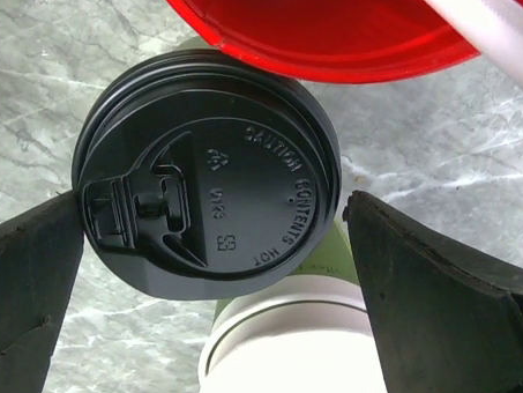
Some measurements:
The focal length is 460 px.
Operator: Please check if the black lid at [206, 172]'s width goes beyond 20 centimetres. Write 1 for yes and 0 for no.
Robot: 0
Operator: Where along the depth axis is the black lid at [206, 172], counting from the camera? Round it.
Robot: 5 inches
